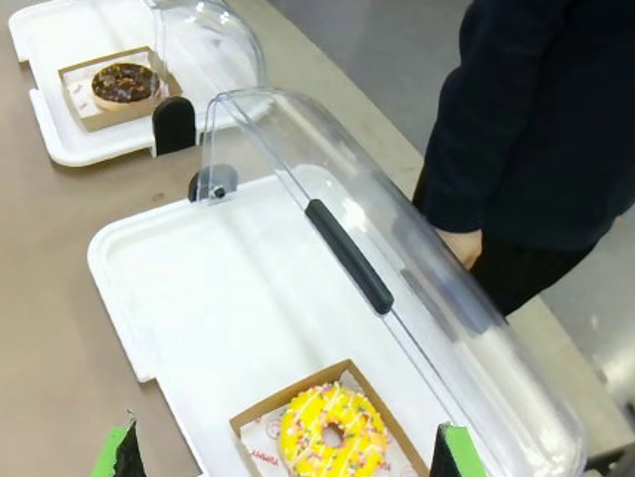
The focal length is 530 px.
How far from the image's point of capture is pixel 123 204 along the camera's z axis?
0.585 metres

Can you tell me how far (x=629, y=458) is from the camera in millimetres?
1019

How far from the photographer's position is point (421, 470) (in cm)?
43.1

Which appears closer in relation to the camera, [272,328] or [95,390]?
[95,390]

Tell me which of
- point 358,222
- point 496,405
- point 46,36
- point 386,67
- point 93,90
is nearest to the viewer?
point 496,405

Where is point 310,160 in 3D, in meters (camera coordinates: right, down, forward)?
(-0.005, -0.063, 0.426)

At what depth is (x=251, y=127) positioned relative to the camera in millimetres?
430

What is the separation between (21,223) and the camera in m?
0.542

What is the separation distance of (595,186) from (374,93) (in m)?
1.997

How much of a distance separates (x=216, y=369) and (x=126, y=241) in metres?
0.169

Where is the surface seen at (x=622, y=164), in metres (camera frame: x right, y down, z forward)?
(0.319, -0.083, 0.496)

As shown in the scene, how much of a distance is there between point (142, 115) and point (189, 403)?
0.390 metres

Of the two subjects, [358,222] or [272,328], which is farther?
[272,328]

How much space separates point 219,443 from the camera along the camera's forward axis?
0.430 meters

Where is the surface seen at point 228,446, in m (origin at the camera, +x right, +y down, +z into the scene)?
(-0.076, 0.179, 0.431)

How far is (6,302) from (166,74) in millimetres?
379

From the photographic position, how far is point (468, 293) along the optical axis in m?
0.394

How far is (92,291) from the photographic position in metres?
0.508

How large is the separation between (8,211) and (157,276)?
0.210 meters

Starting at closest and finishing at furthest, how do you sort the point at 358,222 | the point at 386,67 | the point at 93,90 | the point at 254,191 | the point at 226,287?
1. the point at 358,222
2. the point at 226,287
3. the point at 254,191
4. the point at 93,90
5. the point at 386,67

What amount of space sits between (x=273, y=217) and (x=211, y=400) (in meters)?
0.228

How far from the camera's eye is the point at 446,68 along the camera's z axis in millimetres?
2729

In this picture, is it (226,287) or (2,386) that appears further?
(226,287)
